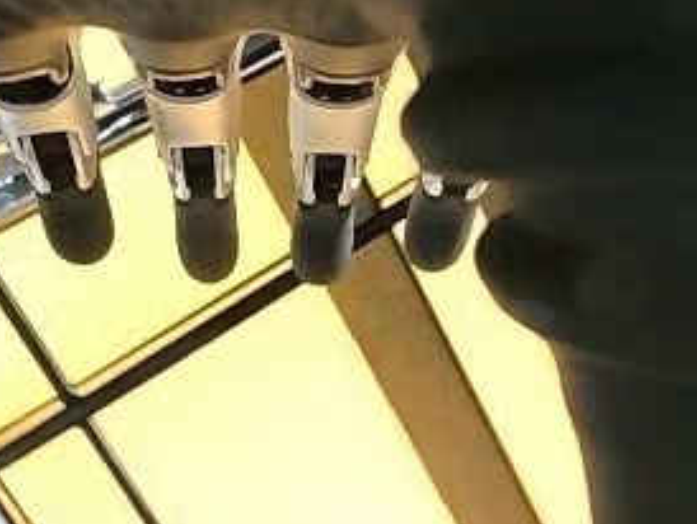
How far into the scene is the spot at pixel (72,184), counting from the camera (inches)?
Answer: 6.2
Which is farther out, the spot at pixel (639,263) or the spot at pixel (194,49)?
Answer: spot at pixel (194,49)
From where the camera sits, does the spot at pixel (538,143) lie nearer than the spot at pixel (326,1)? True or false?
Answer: true
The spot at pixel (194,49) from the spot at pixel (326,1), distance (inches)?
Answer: 1.2
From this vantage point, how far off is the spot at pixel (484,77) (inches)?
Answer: 2.4
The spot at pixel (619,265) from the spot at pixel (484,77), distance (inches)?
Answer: 0.6
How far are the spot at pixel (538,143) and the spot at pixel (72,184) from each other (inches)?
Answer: 4.7
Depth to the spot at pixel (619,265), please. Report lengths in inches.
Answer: 2.2
